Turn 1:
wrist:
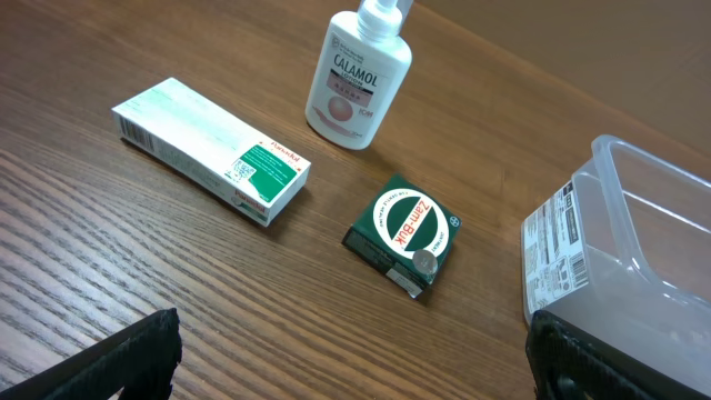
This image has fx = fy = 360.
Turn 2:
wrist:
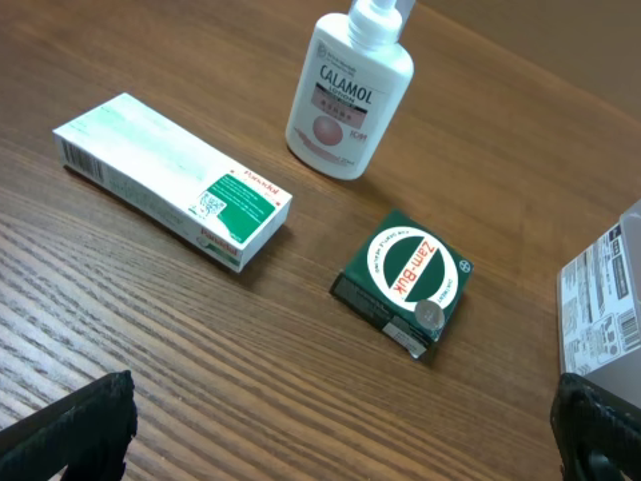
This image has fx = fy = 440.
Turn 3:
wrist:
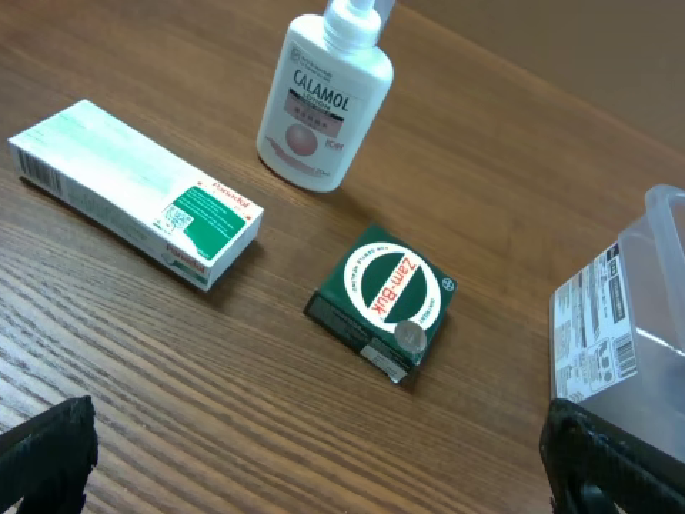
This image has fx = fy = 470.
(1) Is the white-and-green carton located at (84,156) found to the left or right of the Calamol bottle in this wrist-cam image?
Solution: left
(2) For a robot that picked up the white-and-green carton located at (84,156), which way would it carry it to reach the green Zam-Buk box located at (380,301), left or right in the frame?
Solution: right
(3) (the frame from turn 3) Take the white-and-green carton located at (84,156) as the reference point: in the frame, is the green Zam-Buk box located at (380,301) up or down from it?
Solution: down
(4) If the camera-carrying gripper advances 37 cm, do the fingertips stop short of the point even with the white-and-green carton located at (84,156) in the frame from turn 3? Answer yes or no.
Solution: no
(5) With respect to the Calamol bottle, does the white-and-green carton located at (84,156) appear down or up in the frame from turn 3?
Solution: down
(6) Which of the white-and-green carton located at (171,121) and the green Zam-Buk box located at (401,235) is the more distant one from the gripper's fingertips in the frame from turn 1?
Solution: the white-and-green carton
